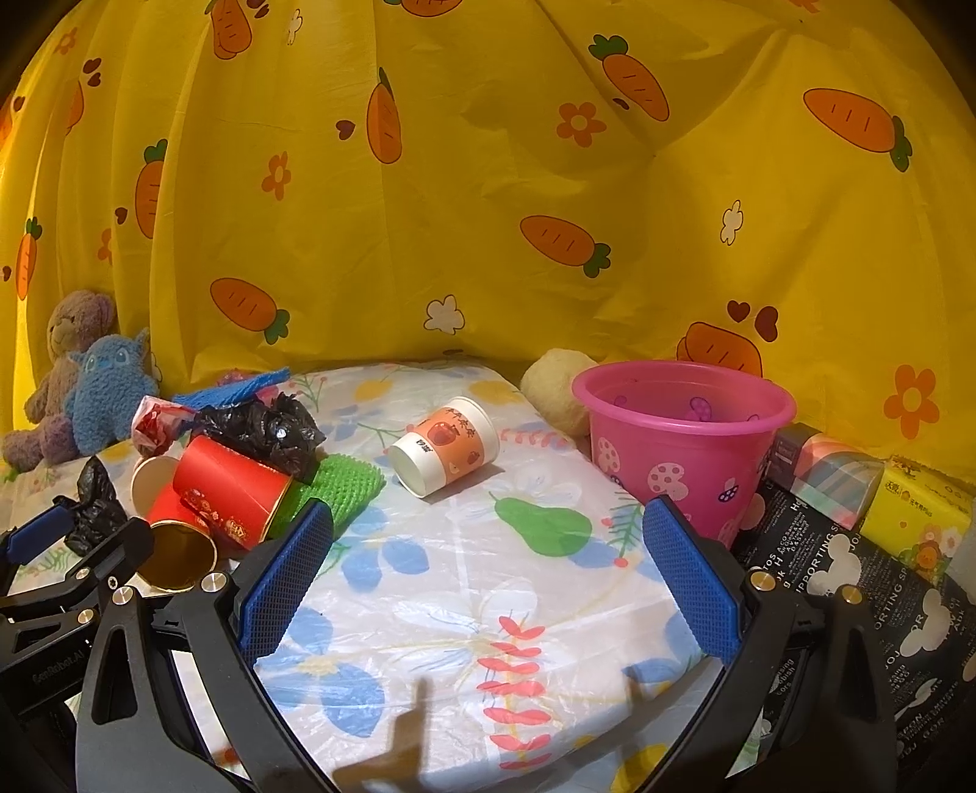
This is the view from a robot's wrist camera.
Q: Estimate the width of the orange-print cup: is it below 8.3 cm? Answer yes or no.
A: Yes
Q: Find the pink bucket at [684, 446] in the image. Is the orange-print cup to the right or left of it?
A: Left
